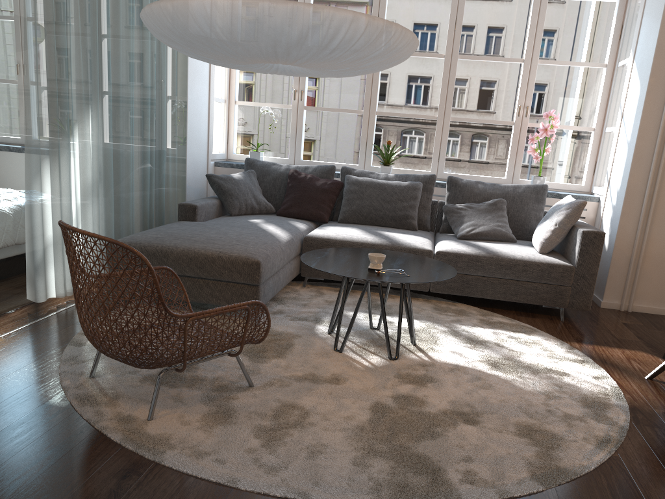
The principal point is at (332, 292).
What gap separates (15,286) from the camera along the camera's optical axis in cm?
298

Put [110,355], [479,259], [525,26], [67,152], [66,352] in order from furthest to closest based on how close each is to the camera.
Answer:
[525,26] → [479,259] → [67,152] → [66,352] → [110,355]

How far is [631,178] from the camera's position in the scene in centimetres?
424

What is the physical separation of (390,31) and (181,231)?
1.85m

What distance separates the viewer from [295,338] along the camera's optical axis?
320 cm

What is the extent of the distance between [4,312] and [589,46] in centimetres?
5530

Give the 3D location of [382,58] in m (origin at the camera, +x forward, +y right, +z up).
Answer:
(2.89, 0.25, 1.18)

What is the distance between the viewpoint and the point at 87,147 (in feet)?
11.3

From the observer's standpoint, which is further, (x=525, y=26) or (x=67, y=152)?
(x=525, y=26)

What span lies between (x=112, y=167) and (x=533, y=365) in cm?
286

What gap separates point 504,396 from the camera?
8.78 feet

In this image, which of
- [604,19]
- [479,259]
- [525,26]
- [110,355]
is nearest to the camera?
[110,355]

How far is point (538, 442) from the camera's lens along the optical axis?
2278 mm

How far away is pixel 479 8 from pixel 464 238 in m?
57.4

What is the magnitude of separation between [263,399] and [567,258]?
2.69 meters

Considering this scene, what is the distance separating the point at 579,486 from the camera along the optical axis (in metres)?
2.01

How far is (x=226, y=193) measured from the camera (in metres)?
4.66

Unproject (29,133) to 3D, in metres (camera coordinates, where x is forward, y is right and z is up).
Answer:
(2.94, -1.55, 0.81)

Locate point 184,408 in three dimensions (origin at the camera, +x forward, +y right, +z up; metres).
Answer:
(2.31, -0.59, -0.46)

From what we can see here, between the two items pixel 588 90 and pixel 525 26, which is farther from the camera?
pixel 525 26

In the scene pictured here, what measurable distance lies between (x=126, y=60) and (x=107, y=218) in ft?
3.41

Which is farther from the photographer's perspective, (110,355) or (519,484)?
(110,355)

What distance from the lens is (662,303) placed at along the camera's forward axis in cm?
441
